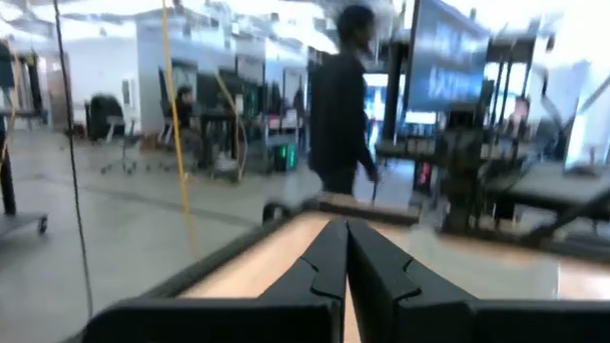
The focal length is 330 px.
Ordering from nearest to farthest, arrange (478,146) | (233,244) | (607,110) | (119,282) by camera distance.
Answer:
1. (478,146)
2. (233,244)
3. (119,282)
4. (607,110)

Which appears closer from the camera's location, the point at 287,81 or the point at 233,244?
the point at 233,244

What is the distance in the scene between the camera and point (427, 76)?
114.9 cm

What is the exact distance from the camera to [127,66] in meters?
4.935

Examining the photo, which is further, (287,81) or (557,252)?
(287,81)

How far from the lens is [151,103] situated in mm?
5079

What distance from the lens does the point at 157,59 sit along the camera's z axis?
16.281 ft

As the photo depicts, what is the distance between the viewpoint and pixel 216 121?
4.354 meters

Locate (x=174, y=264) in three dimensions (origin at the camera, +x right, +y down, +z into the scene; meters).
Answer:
(-0.856, 0.614, 2.150)

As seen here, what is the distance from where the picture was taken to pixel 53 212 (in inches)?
118.60

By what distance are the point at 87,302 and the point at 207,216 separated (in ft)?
4.376

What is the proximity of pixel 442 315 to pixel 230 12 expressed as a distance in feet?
17.790

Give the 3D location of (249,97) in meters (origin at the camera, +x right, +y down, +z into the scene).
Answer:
(-0.754, -1.018, 4.485)

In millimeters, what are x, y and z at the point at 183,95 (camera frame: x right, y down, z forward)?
(-1673, -1052, 4520)

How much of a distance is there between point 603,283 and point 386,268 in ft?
2.345

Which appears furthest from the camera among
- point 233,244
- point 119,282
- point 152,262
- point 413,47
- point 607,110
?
point 607,110

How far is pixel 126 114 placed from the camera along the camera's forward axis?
16.425 feet

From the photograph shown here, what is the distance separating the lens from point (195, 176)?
14.417ft

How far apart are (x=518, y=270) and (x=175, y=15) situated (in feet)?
17.669

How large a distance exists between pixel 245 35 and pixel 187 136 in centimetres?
177.4

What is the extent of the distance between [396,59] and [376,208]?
2.132 ft

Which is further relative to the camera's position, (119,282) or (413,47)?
(119,282)

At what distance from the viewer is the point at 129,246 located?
7.762 feet
